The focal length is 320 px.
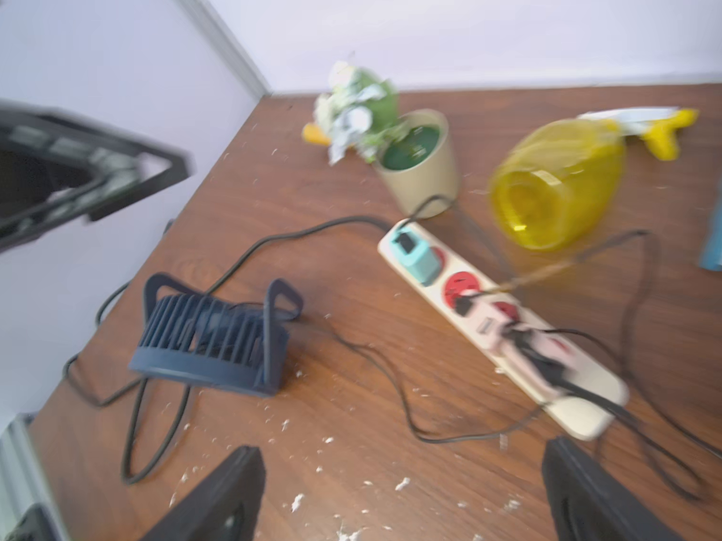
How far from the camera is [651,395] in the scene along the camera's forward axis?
203 mm

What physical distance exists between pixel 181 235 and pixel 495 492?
0.658 m

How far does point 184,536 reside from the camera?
0.212 feet

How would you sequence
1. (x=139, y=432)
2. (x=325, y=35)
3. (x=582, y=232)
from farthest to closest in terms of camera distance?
(x=325, y=35), (x=139, y=432), (x=582, y=232)

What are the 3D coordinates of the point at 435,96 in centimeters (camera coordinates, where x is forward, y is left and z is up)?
(48.2, -11.5, 24.6)

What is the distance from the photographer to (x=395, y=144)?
0.347 meters

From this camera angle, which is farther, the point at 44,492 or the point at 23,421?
the point at 23,421

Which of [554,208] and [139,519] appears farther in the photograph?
[139,519]

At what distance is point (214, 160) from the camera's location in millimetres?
745

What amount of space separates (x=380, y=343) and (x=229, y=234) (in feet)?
1.198

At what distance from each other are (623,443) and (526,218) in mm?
166

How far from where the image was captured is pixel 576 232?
0.809 feet

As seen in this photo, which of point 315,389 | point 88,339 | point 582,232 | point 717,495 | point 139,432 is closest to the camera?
point 717,495

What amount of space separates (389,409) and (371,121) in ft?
0.837

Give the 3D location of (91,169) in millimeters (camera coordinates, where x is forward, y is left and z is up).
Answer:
(174, 135, 47)

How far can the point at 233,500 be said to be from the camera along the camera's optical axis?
8.1cm

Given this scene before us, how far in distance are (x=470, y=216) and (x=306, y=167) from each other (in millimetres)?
312

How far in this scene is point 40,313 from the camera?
0.584 metres

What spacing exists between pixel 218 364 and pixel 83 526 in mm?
335

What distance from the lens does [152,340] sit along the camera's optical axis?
29.6cm

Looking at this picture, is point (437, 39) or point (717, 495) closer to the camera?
point (717, 495)

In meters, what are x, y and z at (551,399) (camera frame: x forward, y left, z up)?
(0.225, -0.142, -0.090)

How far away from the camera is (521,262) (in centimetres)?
29.7
